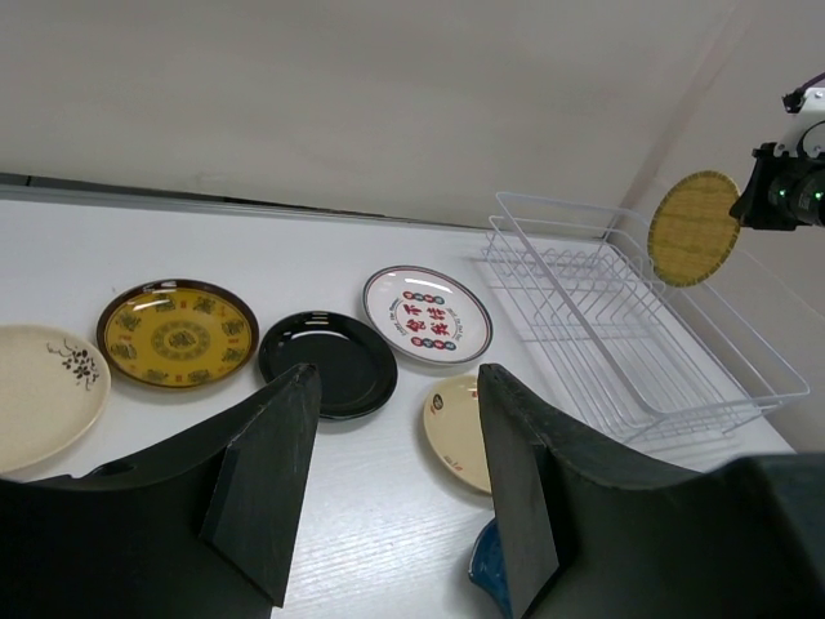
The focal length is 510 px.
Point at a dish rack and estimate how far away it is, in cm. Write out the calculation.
Position in the image: (654, 360)
Edges: (501, 210), (722, 433)
Size in the image = √((722 − 501)² + (433 − 210)²) = 314 px
Actual size ≈ 44.9 cm
Depth = focal length × actual size / size in the image = 510 × 44.9 / 314 = 72.9 cm
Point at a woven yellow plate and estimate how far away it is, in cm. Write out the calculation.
Position in the image: (691, 237)
Edges: (667, 283), (722, 175)
Size in the image = √((722 − 667)² + (283 − 175)²) = 121 px
Actual size ≈ 16.4 cm
Depth = focal length × actual size / size in the image = 510 × 16.4 / 121 = 69.1 cm
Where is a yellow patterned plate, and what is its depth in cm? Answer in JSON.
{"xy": [175, 334], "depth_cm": 51.1}
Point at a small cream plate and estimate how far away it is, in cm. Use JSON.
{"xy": [56, 381], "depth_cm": 43.3}
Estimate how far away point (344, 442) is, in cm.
49.4
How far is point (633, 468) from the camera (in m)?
0.070
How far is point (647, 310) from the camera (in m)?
0.886
